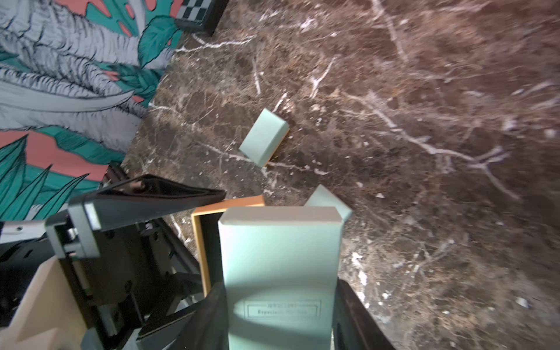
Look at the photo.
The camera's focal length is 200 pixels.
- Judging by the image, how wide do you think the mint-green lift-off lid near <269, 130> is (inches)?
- ~2.2 inches
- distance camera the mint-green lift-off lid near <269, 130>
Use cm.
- ~32.3 centimetres
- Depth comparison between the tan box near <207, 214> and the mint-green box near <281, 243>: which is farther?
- the tan box
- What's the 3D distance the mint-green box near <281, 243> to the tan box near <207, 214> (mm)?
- ~81 millimetres
